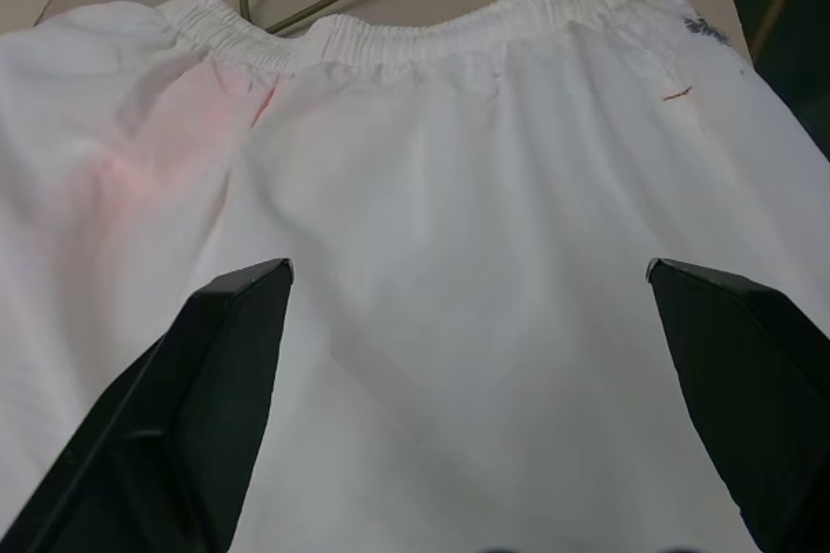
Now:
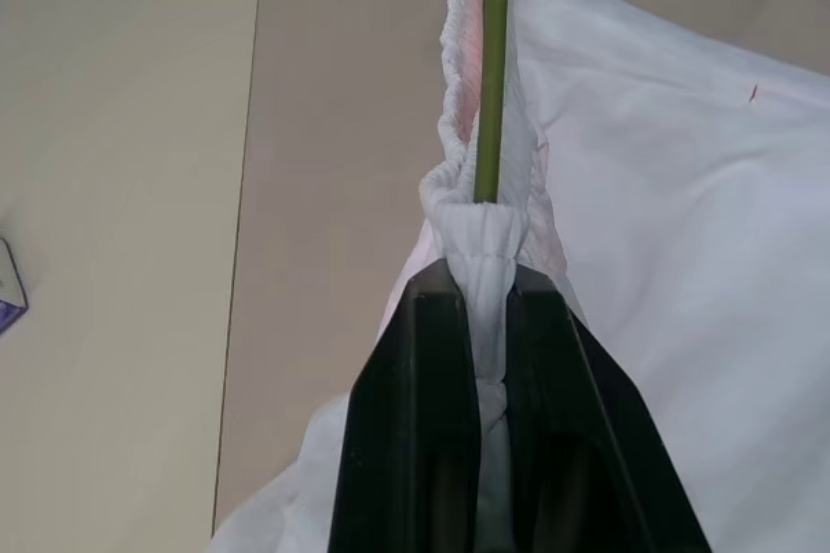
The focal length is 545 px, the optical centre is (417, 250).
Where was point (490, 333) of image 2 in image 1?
moved
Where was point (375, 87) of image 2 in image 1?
out of view
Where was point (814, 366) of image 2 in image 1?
[530, 327]
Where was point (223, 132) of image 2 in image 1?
out of view
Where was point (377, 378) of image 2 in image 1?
on the gripper
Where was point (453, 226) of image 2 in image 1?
moved
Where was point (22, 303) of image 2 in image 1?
out of view
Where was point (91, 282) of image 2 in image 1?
out of view
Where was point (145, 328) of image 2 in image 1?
out of view
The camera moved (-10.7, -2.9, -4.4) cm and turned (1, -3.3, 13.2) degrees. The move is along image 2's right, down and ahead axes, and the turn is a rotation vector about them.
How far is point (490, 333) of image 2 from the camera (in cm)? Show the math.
Match in image 1: it moved, so can't triangulate
Depth by eye ≈ 7.7 cm
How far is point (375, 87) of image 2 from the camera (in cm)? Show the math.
Match in image 1: out of view, so can't triangulate
Depth by eye ≈ 37.2 cm
